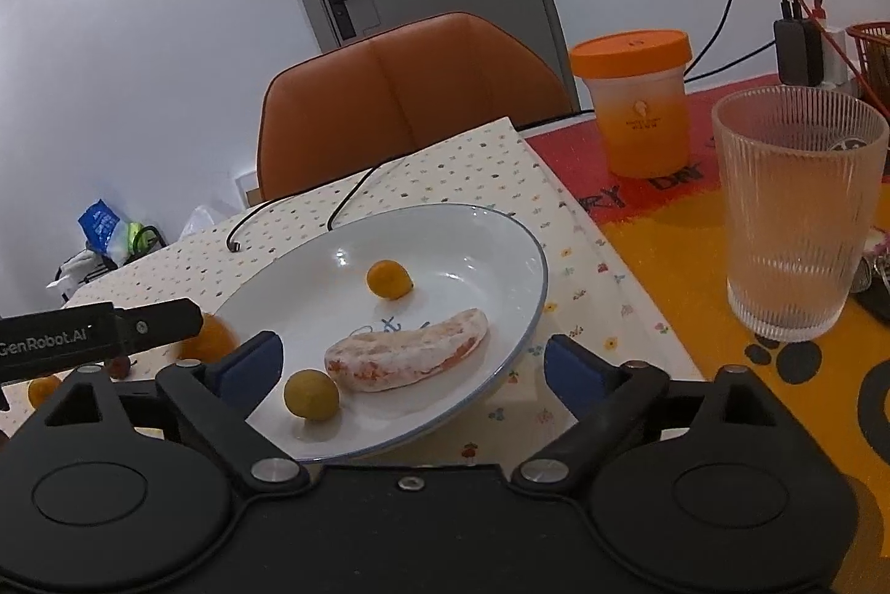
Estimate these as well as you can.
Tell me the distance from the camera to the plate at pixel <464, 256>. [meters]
about 0.281 metres
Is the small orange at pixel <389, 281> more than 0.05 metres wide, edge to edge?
no
